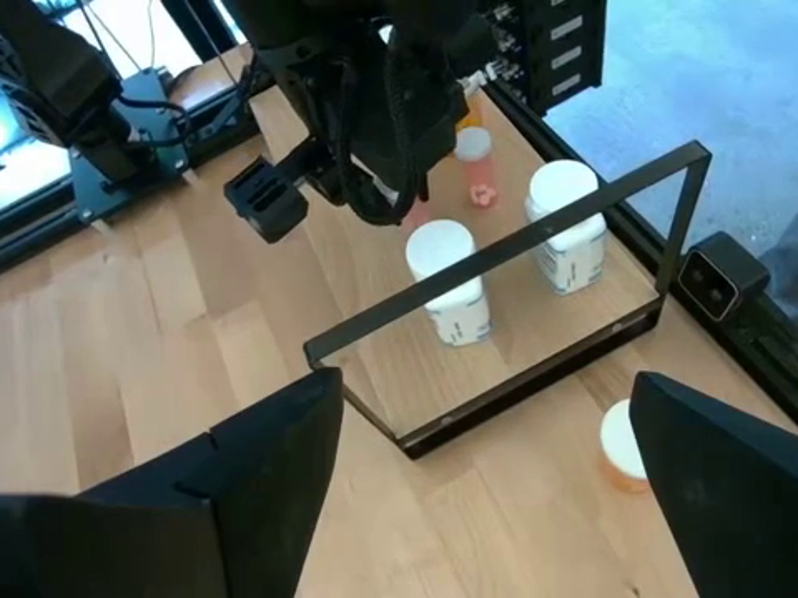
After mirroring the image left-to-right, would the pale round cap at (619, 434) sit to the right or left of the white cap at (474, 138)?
left
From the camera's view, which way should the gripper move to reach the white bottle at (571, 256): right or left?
right
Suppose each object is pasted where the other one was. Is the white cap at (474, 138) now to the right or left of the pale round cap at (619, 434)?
right
